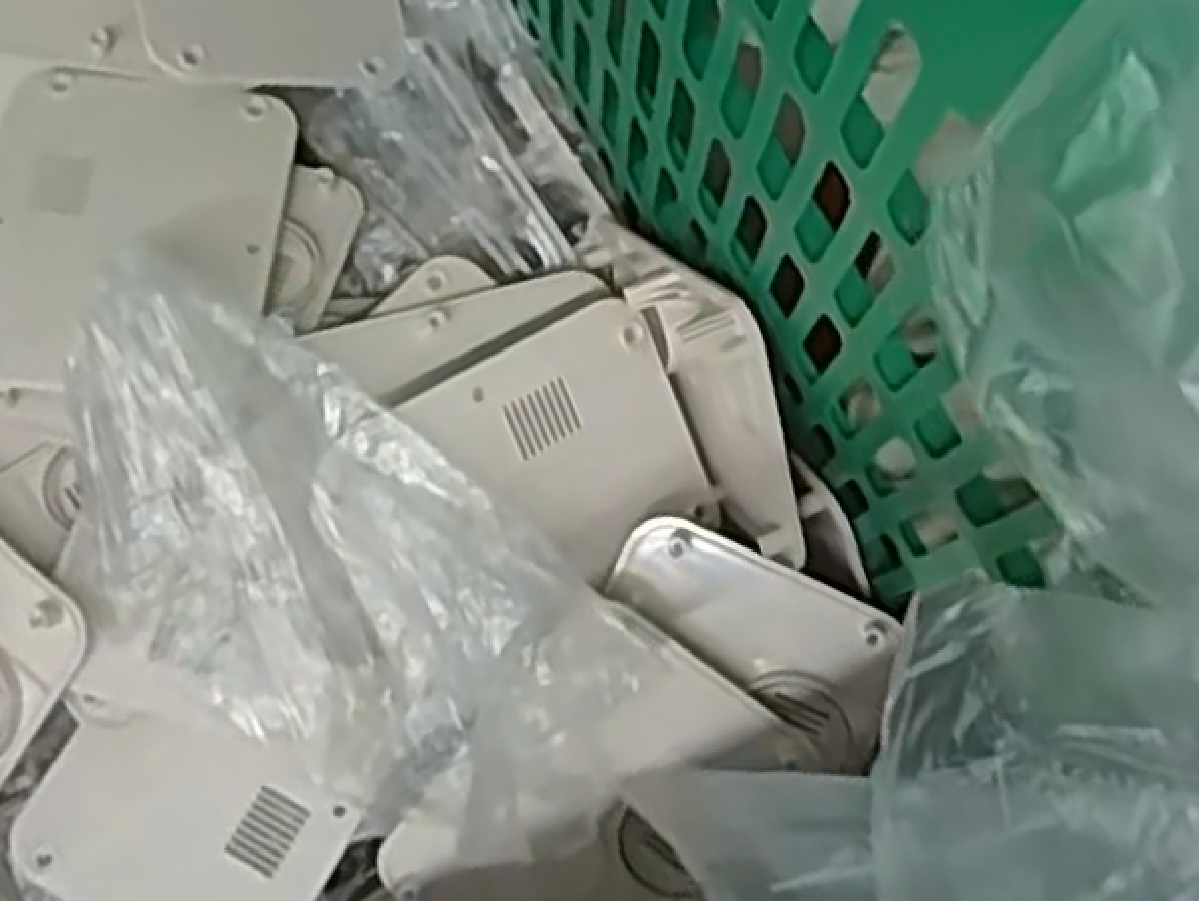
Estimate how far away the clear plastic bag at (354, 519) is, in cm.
42.7
